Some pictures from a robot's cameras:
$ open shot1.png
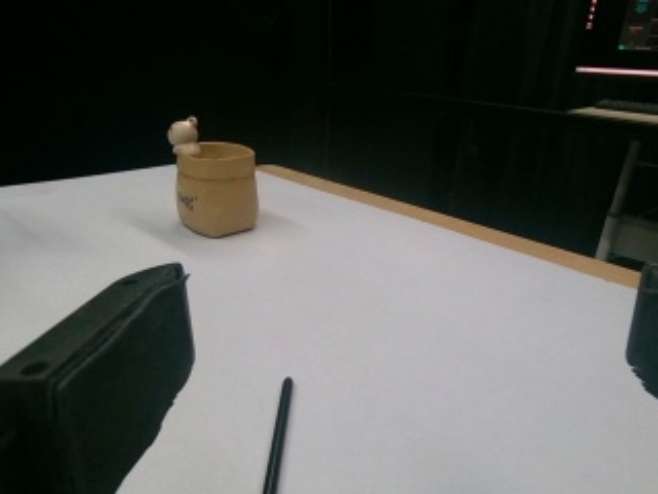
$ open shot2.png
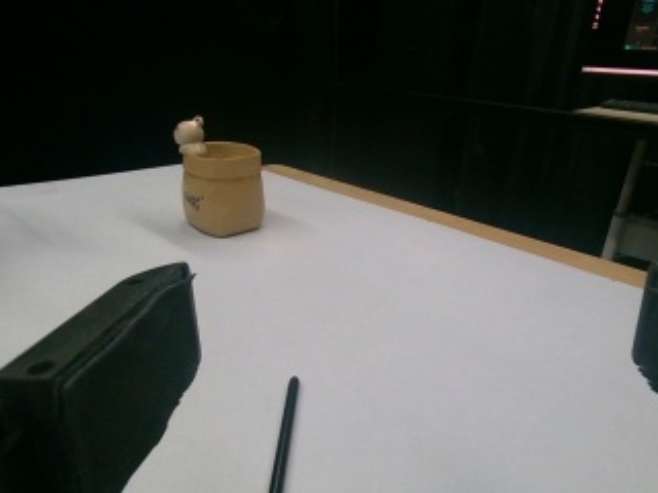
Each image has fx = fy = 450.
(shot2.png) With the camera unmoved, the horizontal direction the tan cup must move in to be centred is right.
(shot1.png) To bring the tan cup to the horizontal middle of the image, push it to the right.
